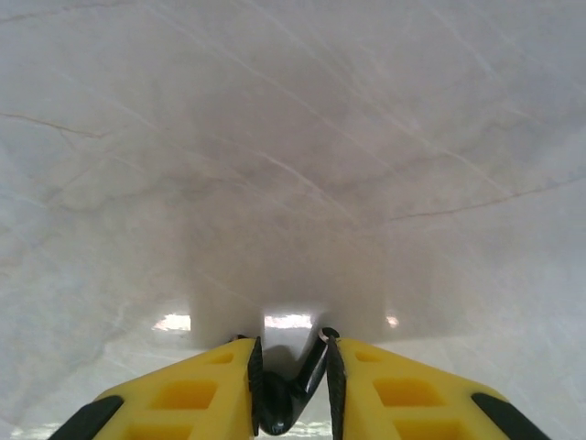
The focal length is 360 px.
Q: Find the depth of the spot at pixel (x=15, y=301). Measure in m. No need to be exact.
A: Close to 0.09 m.
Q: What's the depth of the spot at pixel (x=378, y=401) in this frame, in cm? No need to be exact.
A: Maybe 6 cm.
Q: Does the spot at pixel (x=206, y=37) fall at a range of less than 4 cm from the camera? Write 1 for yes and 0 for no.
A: 0
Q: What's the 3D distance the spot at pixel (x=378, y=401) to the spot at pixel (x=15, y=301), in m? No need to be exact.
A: Roughly 0.09 m.
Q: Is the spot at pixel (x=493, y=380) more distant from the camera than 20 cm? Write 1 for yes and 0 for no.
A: 0
